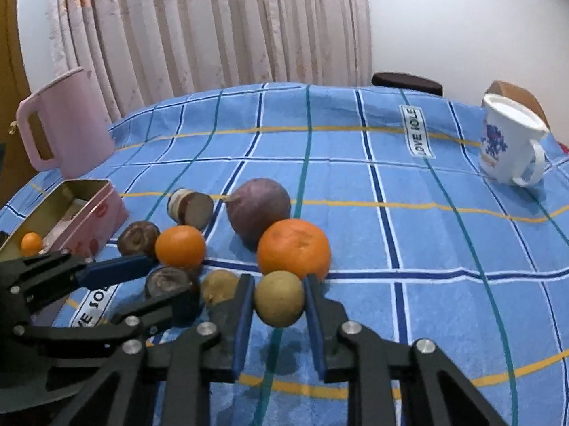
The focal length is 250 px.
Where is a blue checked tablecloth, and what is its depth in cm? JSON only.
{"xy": [426, 234], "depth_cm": 17.3}
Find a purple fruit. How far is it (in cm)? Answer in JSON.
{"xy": [259, 210], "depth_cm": 16.6}
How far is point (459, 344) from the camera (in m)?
0.103
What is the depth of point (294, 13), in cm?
121.1
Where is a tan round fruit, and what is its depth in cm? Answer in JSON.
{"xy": [279, 299], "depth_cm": 10.4}
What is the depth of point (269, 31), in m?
1.156
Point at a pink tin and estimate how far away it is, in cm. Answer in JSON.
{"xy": [100, 212], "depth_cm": 20.8}
